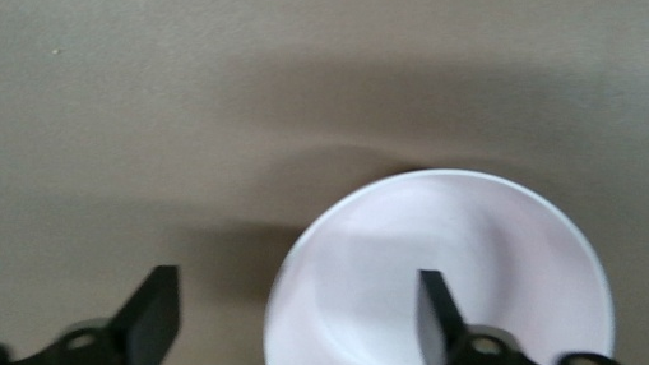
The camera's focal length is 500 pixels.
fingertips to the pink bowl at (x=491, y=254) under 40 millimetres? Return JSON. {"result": false}
